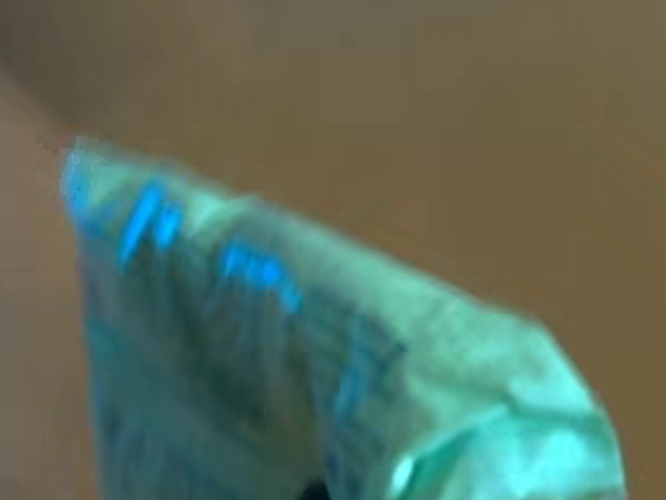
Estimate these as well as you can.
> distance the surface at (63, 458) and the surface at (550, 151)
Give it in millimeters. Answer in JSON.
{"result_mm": 244}
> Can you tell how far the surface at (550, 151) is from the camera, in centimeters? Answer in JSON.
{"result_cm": 32.1}
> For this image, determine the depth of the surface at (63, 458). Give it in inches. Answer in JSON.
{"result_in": 13.3}
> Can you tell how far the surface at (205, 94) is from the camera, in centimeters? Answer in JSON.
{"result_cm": 34.3}
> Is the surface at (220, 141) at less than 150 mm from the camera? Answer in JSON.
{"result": false}
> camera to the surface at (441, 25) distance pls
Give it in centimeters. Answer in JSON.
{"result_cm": 29.1}
